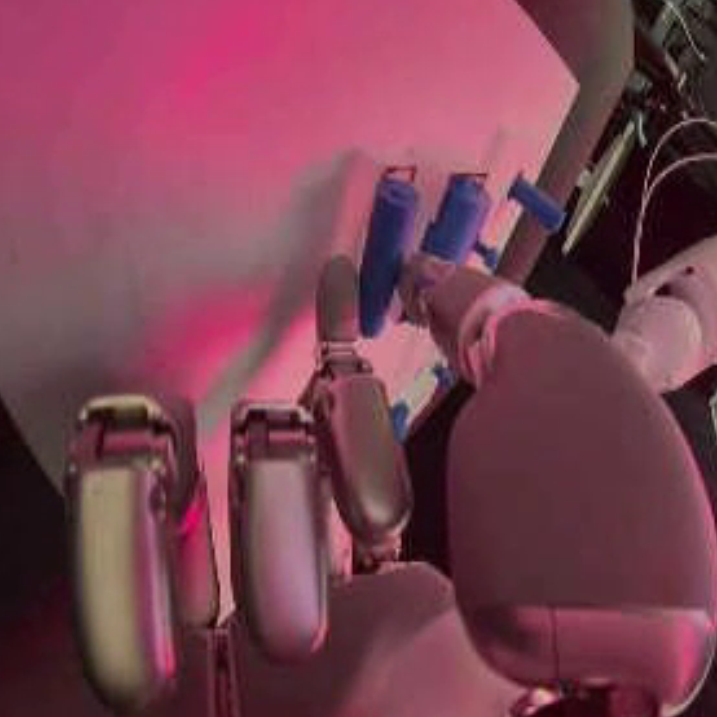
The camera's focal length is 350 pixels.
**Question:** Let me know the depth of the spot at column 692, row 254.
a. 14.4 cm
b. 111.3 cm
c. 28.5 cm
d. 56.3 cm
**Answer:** c. 28.5 cm

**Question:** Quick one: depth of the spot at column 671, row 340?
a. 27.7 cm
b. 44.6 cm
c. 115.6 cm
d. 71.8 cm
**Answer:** a. 27.7 cm

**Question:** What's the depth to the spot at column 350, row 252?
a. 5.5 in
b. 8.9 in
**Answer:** a. 5.5 in

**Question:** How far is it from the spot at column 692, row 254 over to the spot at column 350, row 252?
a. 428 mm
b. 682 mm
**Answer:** a. 428 mm

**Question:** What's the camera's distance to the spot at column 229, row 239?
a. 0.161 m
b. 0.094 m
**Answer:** b. 0.094 m

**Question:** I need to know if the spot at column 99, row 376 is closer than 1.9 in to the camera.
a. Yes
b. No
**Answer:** b. No

